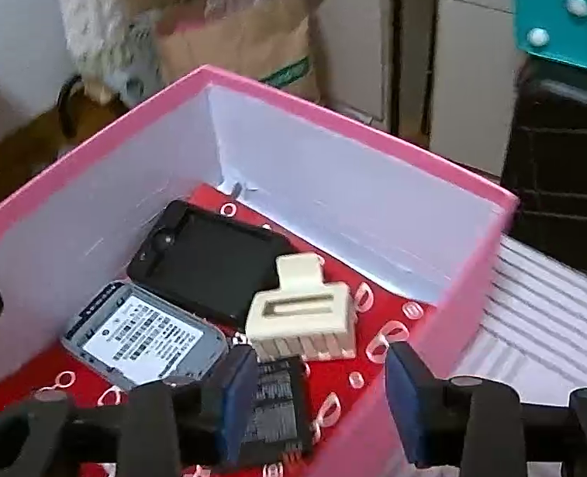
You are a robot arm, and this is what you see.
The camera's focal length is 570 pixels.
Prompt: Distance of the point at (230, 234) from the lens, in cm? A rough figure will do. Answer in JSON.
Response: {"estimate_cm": 36}

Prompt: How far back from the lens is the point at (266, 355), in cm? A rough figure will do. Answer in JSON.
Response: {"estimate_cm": 30}

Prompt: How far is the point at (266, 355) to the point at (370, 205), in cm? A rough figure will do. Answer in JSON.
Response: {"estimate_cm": 10}

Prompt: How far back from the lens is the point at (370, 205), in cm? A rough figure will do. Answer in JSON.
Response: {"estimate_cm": 32}

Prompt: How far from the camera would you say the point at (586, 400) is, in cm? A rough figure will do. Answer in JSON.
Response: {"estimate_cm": 8}

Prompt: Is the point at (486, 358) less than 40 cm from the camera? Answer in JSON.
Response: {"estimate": true}

